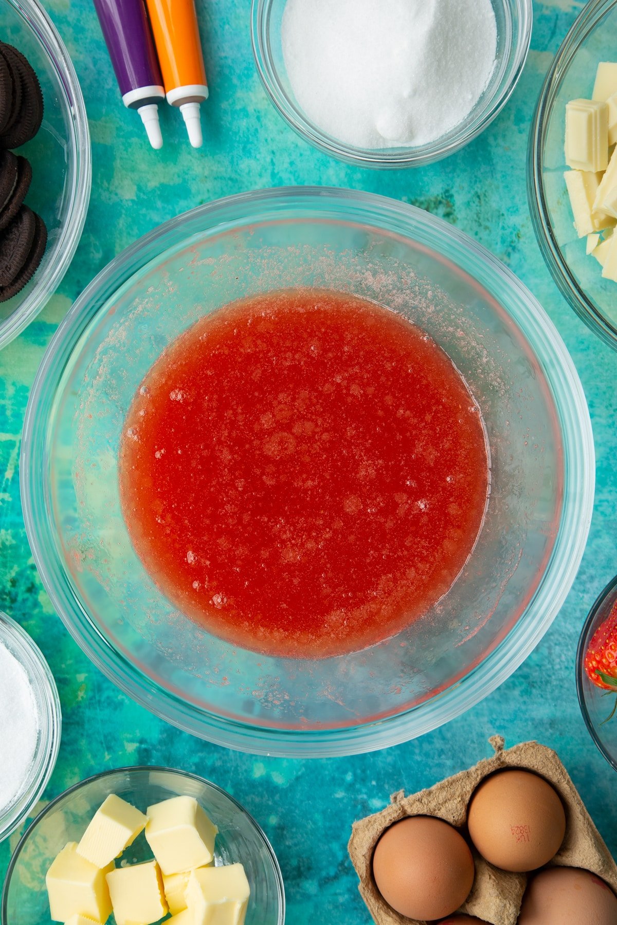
Input: Depth of the brown egg seen at [516, 820] from the viewer?
[a] 323 mm
[b] 202 mm
Output: a
Input: Report the point-to-point distance between the brown egg seen at [516, 820] and the bowl rim seen at [542, 594].
[a] 91 mm
[b] 52 mm
[c] 29 mm
[d] 161 mm
Output: a
Input: the bowl rim seen at [542, 594] further than 200 mm from cam
[a] No
[b] Yes
Output: b
